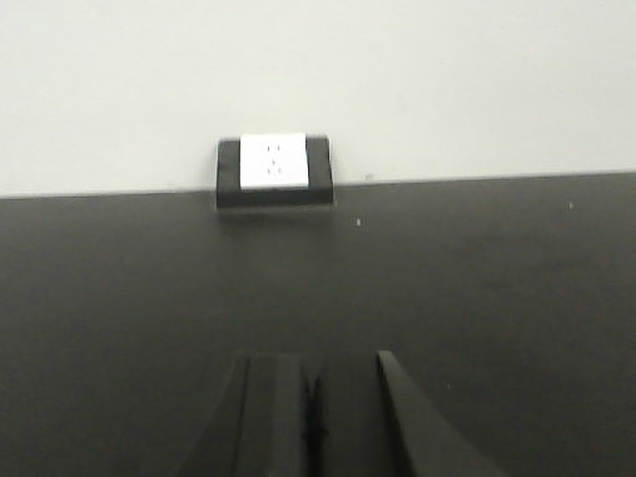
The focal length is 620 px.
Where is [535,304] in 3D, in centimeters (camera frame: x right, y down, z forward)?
(18.1, 5.6, 52.2)

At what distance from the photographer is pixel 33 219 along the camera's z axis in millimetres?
747

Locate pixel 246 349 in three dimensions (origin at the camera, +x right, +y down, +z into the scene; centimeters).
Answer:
(-5.5, 8.5, 47.1)

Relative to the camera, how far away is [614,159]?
2.835 feet

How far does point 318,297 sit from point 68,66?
467 millimetres

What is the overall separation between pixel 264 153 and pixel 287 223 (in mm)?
125

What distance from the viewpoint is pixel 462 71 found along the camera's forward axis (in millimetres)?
804

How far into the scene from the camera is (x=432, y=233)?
67.4 cm

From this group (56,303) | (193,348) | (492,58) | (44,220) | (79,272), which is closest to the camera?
(193,348)

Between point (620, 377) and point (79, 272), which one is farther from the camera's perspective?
point (79, 272)

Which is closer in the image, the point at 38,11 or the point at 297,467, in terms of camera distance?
the point at 297,467

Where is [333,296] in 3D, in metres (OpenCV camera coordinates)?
(0.014, 0.051, 0.548)

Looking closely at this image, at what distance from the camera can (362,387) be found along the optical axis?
0.346 feet

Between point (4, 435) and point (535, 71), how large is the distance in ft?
2.368

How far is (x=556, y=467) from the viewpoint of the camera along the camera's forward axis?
13.72 inches

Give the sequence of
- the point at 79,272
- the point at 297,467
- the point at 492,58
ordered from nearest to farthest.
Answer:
the point at 297,467
the point at 79,272
the point at 492,58

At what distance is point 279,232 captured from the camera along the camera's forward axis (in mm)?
691

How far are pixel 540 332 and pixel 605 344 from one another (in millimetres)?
45

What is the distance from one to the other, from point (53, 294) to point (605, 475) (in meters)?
0.462

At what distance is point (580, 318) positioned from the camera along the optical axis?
0.498m

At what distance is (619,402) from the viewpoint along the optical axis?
400 mm

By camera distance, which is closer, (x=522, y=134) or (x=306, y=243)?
(x=306, y=243)

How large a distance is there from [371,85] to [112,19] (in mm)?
331
